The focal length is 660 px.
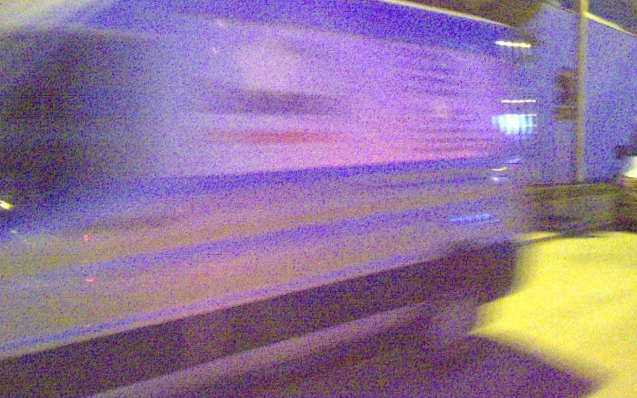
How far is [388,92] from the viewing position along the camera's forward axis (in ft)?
13.5

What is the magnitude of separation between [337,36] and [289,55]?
1.39 feet

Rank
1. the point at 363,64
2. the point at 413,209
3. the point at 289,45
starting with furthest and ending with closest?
the point at 413,209, the point at 363,64, the point at 289,45

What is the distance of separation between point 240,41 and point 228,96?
30cm

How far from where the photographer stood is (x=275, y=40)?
11.3ft

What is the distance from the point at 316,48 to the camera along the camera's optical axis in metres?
3.66

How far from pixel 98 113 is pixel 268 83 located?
101 cm

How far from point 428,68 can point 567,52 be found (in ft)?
69.8

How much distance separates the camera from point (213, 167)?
3.14 m

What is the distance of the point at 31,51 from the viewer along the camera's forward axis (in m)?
2.46

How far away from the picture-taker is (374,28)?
3988mm

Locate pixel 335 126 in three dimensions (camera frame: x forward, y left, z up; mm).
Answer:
(3771, -90, 397)

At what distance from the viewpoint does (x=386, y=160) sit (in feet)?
13.4

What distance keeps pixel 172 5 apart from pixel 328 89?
107cm

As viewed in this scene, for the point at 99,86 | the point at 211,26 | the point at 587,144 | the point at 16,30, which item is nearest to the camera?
the point at 16,30

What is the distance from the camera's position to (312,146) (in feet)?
11.9

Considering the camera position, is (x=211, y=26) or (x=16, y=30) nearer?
(x=16, y=30)

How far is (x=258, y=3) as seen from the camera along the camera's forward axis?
10.8 feet

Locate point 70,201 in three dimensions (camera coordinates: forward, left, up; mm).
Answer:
(2538, 998, -18)

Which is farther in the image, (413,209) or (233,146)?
(413,209)

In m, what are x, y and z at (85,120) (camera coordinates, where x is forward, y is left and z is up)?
(2.64, 0.98, 0.31)

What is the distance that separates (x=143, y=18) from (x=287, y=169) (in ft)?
3.56
